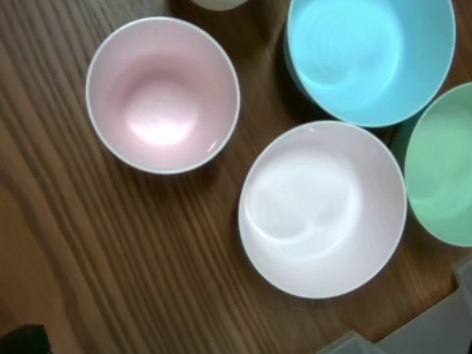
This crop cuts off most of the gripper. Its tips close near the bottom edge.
How far is the light blue cup laterally from where the fingertips are? Use a full sentence.
Answer:
Seen from the wrist camera, the light blue cup is offset from the fingertips by 0.083 m right.
How much higher or lower than the tool line is the light blue cup, as seen by the wrist camera? Use a full sentence.
Answer:
From the hand camera's perspective, the light blue cup is offset from the gripper centerline by 0.039 m up.
Give the along-axis distance from the fingertip plane to the light blue cup. Use a full sentence.
Answer:
Only counting the approach direction, the light blue cup is forward of the fingertip plane by 0.274 m.
